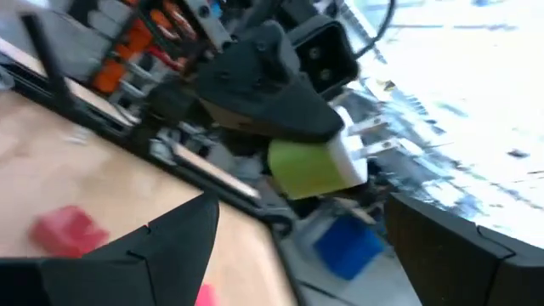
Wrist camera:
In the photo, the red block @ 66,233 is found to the left of the gripper.
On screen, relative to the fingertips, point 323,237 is lower.
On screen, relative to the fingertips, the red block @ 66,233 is lower.
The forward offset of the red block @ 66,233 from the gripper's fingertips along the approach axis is 14 centimetres.
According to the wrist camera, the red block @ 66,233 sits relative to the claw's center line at 12 centimetres down.
